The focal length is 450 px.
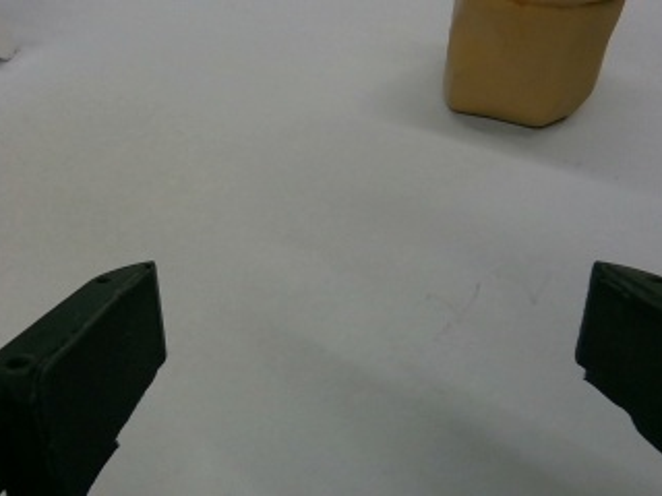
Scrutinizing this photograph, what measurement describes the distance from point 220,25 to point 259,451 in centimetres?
26.8

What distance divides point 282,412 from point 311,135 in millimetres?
130

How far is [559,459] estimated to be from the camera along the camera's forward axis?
0.12 m

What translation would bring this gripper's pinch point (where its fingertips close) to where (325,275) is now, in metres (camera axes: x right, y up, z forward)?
(-0.010, -0.004, 0.050)

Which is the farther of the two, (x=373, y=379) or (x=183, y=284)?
(x=183, y=284)

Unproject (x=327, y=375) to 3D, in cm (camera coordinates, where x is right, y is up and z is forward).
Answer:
(-0.1, -3.9, 13.8)

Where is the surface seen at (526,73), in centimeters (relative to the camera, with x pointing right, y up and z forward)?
(8.0, 7.2, 18.4)

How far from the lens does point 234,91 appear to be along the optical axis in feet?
0.80

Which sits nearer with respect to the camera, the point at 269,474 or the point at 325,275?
the point at 269,474

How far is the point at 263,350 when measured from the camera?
0.476ft

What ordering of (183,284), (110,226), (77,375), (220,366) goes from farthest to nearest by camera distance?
(110,226) > (183,284) > (220,366) > (77,375)

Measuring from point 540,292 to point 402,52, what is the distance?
0.17 metres

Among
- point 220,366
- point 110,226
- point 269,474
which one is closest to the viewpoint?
point 269,474

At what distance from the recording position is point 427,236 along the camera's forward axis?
170 millimetres

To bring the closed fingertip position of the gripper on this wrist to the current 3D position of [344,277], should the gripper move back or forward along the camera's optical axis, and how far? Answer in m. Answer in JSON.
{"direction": "forward", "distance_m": 0.048}

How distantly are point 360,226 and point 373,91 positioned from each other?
3.65 inches

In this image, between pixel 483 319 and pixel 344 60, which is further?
pixel 344 60

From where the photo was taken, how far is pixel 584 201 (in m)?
0.17

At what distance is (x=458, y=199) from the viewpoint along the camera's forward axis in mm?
181

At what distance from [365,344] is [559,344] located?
0.06 meters

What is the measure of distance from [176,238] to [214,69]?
0.420 ft

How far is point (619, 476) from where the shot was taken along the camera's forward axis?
0.12 metres

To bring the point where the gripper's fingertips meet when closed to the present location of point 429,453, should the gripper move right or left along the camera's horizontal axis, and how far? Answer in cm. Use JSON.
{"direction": "right", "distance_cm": 1.9}

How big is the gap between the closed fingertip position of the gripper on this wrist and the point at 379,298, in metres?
0.04

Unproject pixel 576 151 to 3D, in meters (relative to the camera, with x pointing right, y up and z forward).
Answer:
(0.106, 0.041, 0.193)

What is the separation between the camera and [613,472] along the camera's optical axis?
0.12 m

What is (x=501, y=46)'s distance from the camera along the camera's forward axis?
0.18 m
